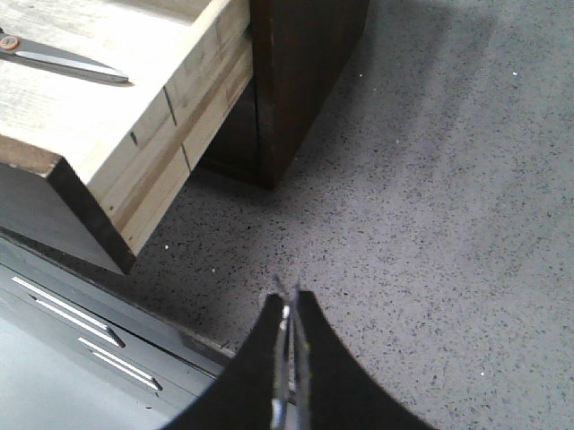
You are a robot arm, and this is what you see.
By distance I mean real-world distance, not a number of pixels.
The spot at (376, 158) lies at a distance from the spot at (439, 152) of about 5.7 centimeters.
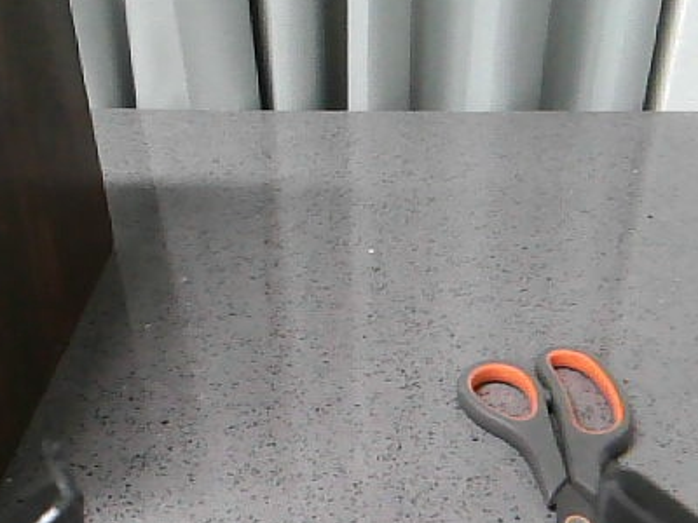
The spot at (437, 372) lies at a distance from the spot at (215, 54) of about 40.5 centimeters.
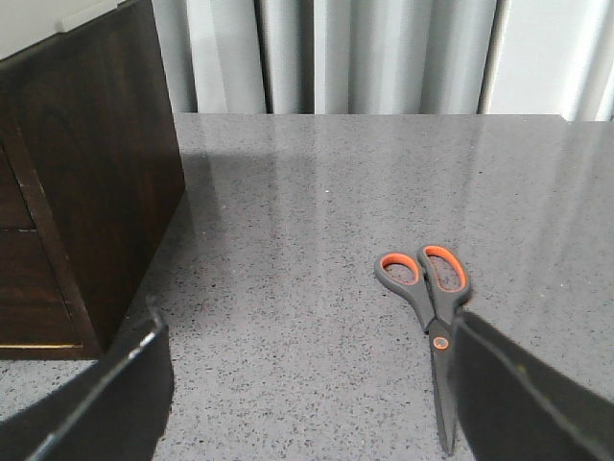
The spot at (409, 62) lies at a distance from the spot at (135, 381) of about 69.0 centimeters.
